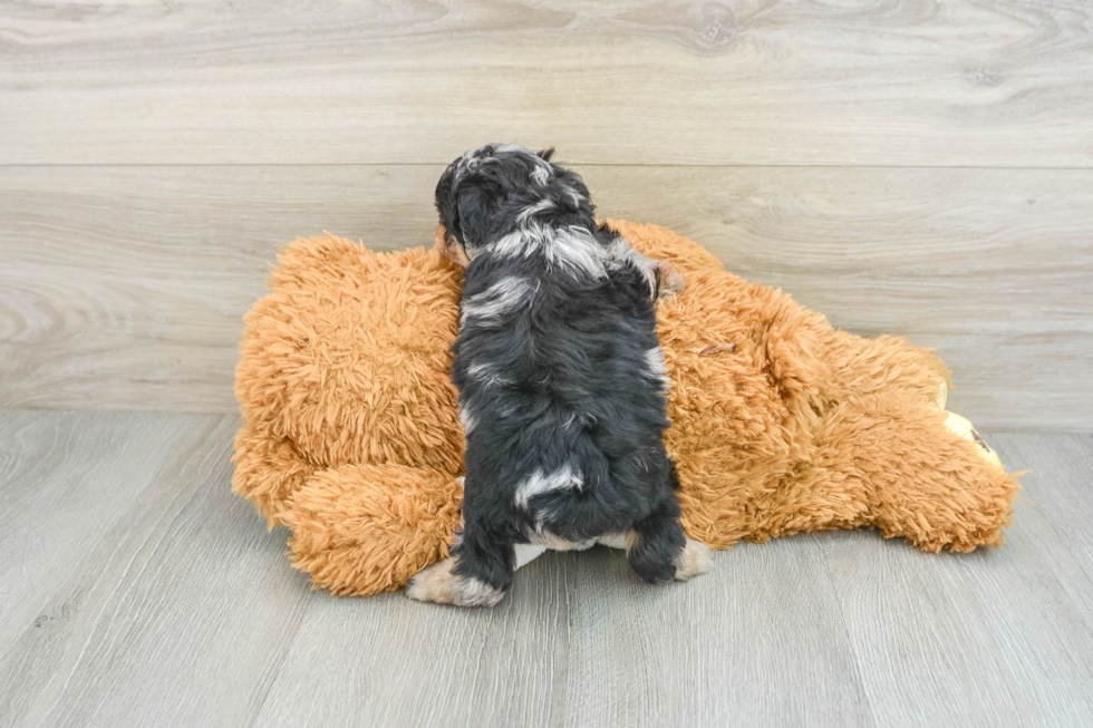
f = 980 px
If you stretched a string from the stuffed animal at (x=723, y=439) straight to the black and white puppy at (x=554, y=381), how long would it be? -> 5 inches
will need to grip the black and white puppy at (x=554, y=381), how wide is it -> 5 inches
Would you mind estimating how wide the stuffed animal is? -> 9 inches
